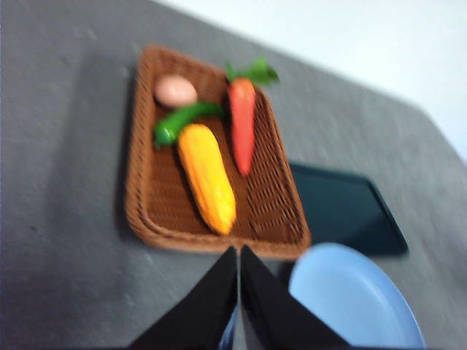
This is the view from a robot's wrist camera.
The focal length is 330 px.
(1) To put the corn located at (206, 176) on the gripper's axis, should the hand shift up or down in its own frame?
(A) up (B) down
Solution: (B) down
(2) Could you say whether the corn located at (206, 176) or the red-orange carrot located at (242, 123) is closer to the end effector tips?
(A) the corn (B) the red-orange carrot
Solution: (A) the corn
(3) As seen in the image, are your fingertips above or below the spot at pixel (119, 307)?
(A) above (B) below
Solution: (A) above
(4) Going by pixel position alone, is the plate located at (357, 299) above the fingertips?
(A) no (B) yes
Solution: (A) no
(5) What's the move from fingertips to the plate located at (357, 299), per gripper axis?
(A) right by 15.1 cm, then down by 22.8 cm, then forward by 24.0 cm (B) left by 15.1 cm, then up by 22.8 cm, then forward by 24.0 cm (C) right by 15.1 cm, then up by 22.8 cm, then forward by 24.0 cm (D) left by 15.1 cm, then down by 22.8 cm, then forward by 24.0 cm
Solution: (A) right by 15.1 cm, then down by 22.8 cm, then forward by 24.0 cm
